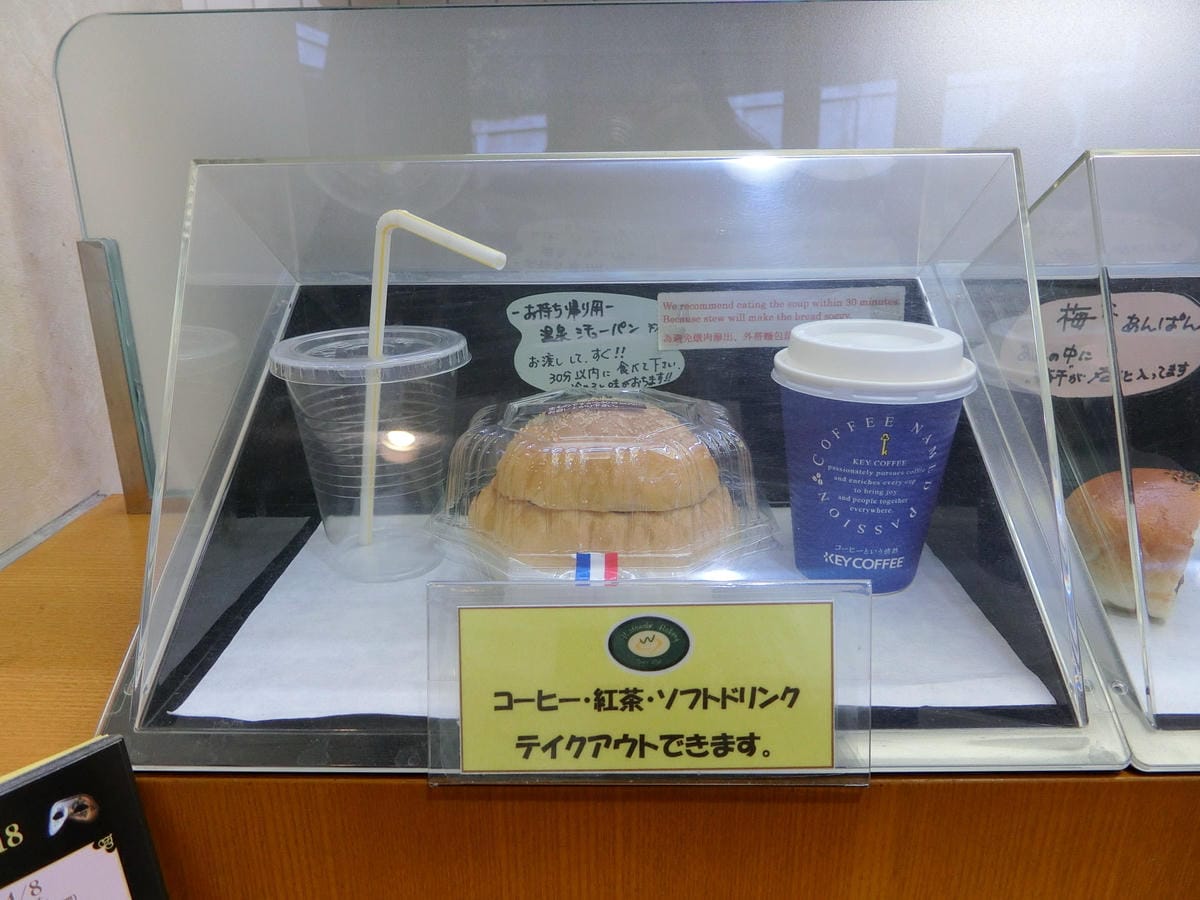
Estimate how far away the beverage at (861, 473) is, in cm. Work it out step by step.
Edges: (873, 318), (875, 594)
Real size ≈ 12.1 cm
Size in the image = √((875 − 873)² + (594 − 318)²) = 276 px
Focal length ≈ 870 px
Distance = focal length × real size / size in the image = 870 × 12.1 / 276 = 38.1 cm
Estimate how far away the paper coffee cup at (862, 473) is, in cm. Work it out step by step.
Edges: (876, 319), (876, 594)
Real size ≈ 12.0 cm
Size in the image = 594 − 319 = 275 px
Distance = focal length × real size / size in the image = 870 × 12.0 / 275 = 38.0 cm
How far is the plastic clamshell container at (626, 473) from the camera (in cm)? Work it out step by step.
Edges: (441, 524), (770, 517)
Real size ≈ 14.7 cm
Size in the image = √((770 − 441)² + (524 − 517)²) = 329 px
Distance = focal length × real size / size in the image = 870 × 14.7 / 329 = 38.9 cm
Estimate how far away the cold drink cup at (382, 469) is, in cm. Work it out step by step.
Edges: (365, 327), (365, 580)
Real size ≈ 11.6 cm
Size in the image = 580 − 327 = 253 px
Distance = focal length × real size / size in the image = 870 × 11.6 / 253 = 39.9 cm
